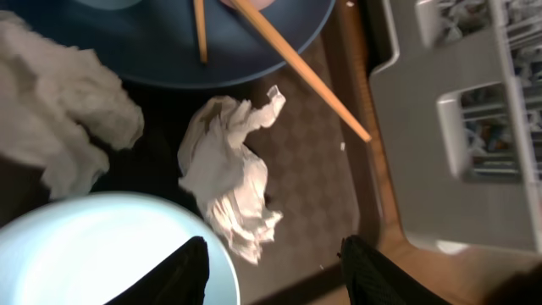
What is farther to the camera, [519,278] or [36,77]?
[519,278]

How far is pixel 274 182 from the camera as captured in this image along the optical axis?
20.2 centimetres

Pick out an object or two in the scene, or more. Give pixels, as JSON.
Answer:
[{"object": "tissue", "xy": [227, 173]}]

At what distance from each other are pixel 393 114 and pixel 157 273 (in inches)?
8.52

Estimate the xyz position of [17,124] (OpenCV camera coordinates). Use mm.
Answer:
(-102, -11, 108)

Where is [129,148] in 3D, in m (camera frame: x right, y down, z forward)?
(-0.082, -0.002, 0.157)

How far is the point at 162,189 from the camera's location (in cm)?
17.0

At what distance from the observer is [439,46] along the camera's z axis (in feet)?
0.61

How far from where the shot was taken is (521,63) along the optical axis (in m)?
0.31

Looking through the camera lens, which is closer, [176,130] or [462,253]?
[176,130]

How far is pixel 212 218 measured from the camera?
0.509 feet

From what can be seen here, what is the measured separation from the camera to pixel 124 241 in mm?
156

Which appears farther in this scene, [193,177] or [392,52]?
[392,52]

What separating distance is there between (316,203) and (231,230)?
80 mm

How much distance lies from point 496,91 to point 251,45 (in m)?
0.15

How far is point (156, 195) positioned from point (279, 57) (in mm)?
112

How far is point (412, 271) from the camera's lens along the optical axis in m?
0.26

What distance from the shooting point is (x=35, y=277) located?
13.8 centimetres
